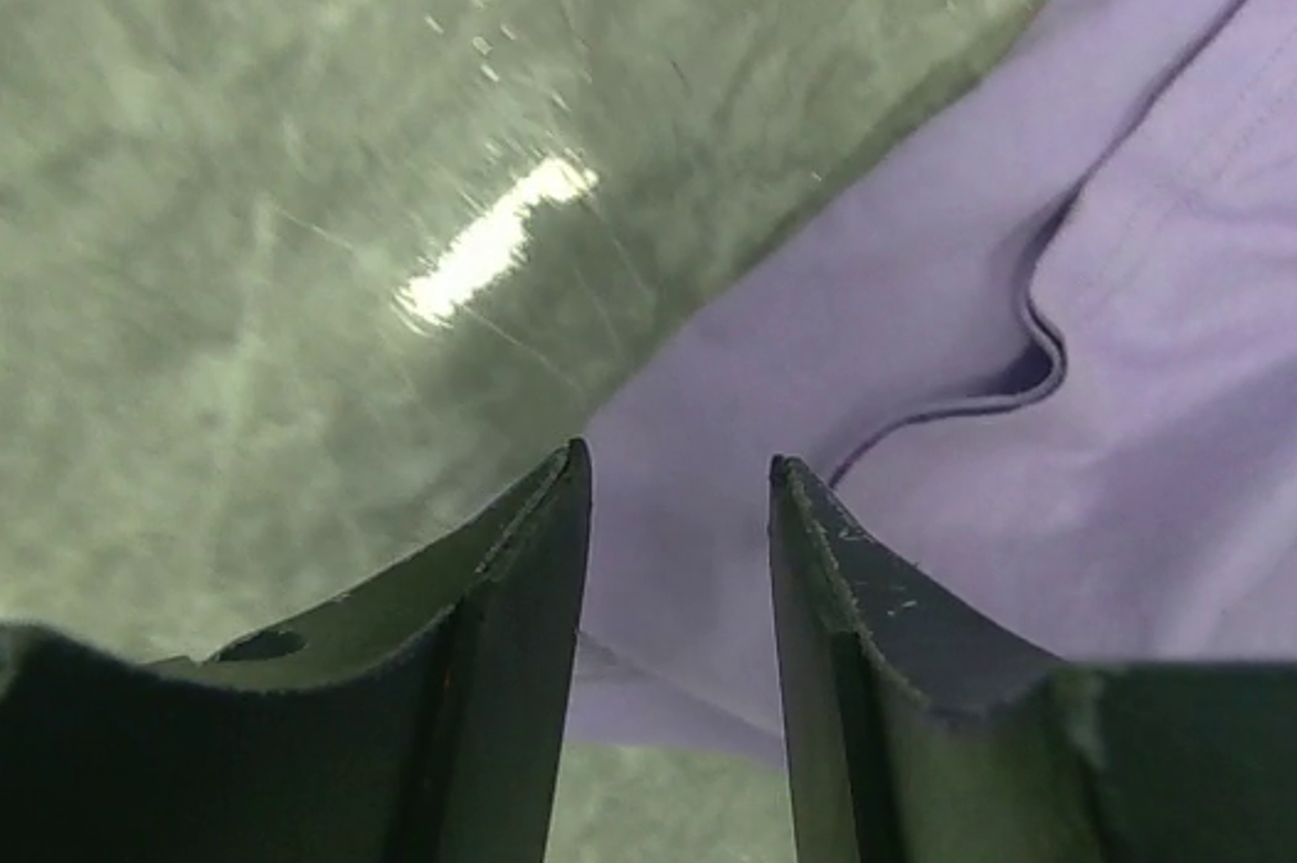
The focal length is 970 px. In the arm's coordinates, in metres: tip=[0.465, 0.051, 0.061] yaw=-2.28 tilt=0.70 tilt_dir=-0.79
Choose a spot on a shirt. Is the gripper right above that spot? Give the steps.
Shirt: pixel (1214, 257)
Going straight down, the gripper lands at: (673, 411)
Error right in the picture ≈ 0.104 m
Error up in the picture ≈ 0.030 m
Picture right, in the arm's axes = (cos(yaw), sin(yaw)) = (cos(-2.28), sin(-2.28)) = (-0.651, -0.759)
Picture up, in the arm's axes = (-sin(yaw), cos(yaw)) = (0.759, -0.651)
Move = error right × picture right + error up × picture up = 0.104 × (-0.651, -0.759) + 0.030 × (0.759, -0.651) = (-0.045, -0.098) m
New position = tip + move = (0.465, 0.051) + (-0.045, -0.098) = (0.420, -0.047) m
Distance to move = √((-0.045)² + (-0.098)²) = 0.108 m
Lined up (within 0.02 m)? 0.108 ≥ 0.02, so no
